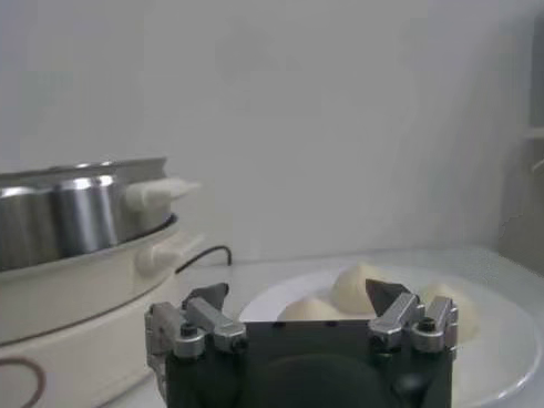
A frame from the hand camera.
Say the depth of pixel (489, 242).
The distance between the lens and pixel (489, 242) is 0.700 meters.
Tell me the distance from the camera to pixel (113, 342).
Pixel (113, 342) lies at roughly 0.336 meters from the camera.
Check: pixel (521, 263) nearer than 0.5 meters to camera?
nope
How far does pixel (311, 59) lie from the point of view of this shot?
The camera sees pixel (311, 59) at a depth of 0.652 meters.
